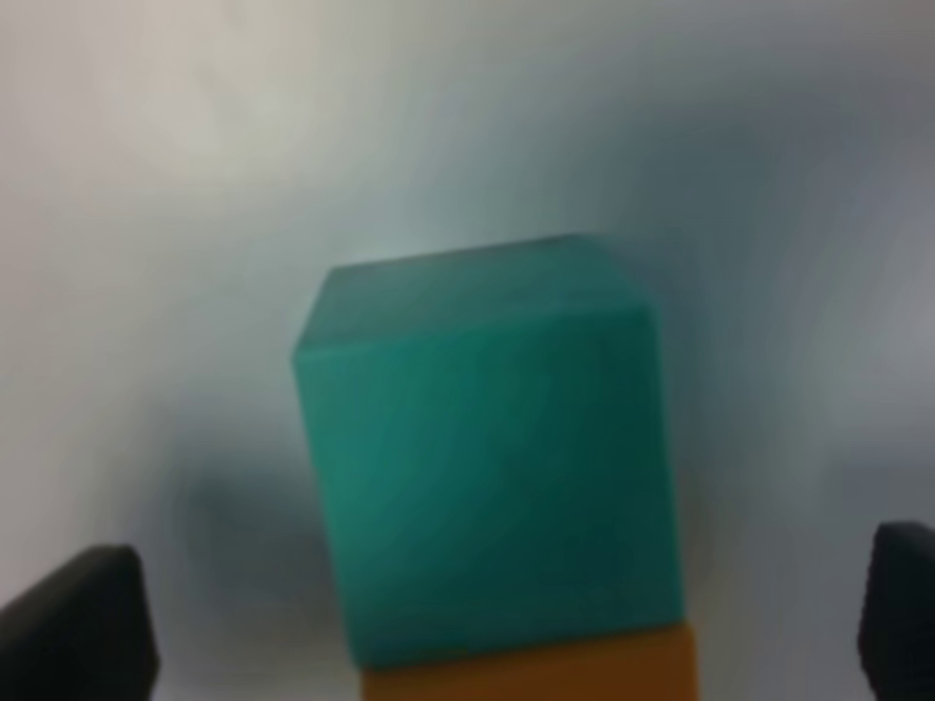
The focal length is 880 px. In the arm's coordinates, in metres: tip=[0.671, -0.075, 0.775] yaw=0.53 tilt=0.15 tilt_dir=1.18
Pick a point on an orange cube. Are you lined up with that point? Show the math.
Orange cube: pixel (533, 675)
Where the gripper would land: (498, 582)
Error right in the picture ≈ 0.002 m
Error up in the picture ≈ -0.006 m
Picture right, in the arm's axes = (cos(yaw), sin(yaw)) = (cos(0.53), sin(0.53)) = (0.863, 0.506)
Picture up, in the arm's axes = (-sin(yaw), cos(yaw)) = (-0.506, 0.863)
Move = error right × picture right + error up × picture up = 0.002 × (0.863, 0.506) + (-0.006) × (-0.506, 0.863) = (0.005, -0.004) m
New position = tip + move = (0.671, -0.075) + (0.005, -0.004) = (0.676, -0.079) m
Length of the move = √(0.005² + (-0.004)²) = 0.006 m
Lined up (within 0.02 m)? 0.006 < 0.02, so yes
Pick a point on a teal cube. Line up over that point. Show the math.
Teal cube: pixel (490, 453)
Where the gripper would land: (498, 582)
Error right in the picture ≈ -0.003 m
Error up in the picture ≈ 0.023 m
Picture right, in the arm's axes = (cos(yaw), sin(yaw)) = (cos(0.53), sin(0.53)) = (0.863, 0.506)
Picture up, in the arm's axes = (-sin(yaw), cos(yaw)) = (-0.506, 0.863)
Move = error right × picture right + error up × picture up = -0.003 × (0.863, 0.506) + 0.023 × (-0.506, 0.863) = (-0.014, 0.018) m
New position = tip + move = (0.671, -0.075) + (-0.014, 0.018) = (0.657, -0.057) m
Length of the move = √((-0.014)² + 0.018²) = 0.023 m
Lined up to begin with (within 0.02 m)? 0.023 ≥ 0.02, so no
